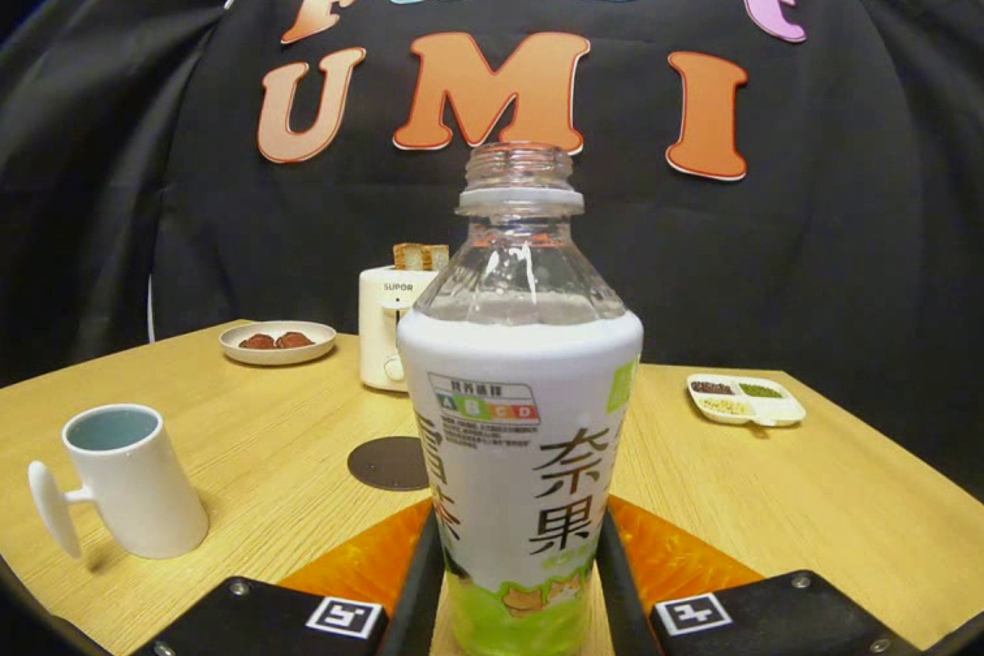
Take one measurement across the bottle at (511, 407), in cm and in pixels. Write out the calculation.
Actual span: about 4.9 cm
Endpoints: (418, 426), (631, 384)
Apparent span = sqrt((631 - 418)^2 + (426 - 384)^2) = 217 px
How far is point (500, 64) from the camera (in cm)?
63.9
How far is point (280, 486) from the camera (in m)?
0.27
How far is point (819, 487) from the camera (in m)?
0.28
